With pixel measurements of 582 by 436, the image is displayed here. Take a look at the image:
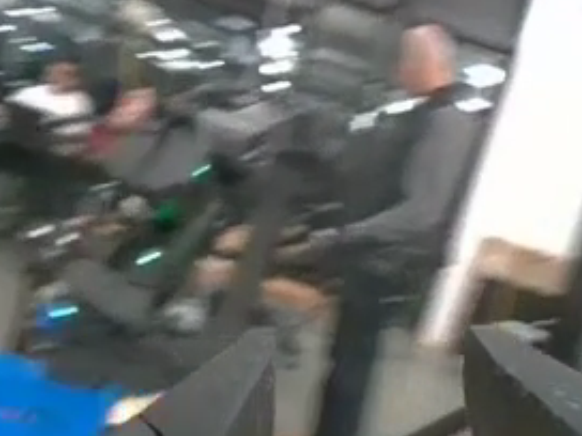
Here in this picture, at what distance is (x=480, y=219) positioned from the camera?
4.689 m

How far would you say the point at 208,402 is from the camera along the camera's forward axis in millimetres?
78

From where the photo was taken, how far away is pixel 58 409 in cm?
47.3

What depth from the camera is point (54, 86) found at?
4838 millimetres

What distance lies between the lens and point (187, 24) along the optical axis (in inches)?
187.08

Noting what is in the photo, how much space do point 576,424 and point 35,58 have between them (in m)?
5.209

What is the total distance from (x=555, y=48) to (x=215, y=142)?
4582 mm

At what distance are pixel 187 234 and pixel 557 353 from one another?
0.478 metres

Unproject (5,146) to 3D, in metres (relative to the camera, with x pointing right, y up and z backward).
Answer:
(-1.983, 0.497, -4.898)

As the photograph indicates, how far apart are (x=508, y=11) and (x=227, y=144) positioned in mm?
4538

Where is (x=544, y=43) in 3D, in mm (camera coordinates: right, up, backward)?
(1695, 1163, -4583)

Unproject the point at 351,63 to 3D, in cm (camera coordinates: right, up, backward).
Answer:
(41.4, 103.8, -466.6)

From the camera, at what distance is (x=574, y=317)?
0.755 metres

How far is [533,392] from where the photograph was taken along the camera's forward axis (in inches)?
3.15

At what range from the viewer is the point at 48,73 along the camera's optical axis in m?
4.838

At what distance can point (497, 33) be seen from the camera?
15.128ft
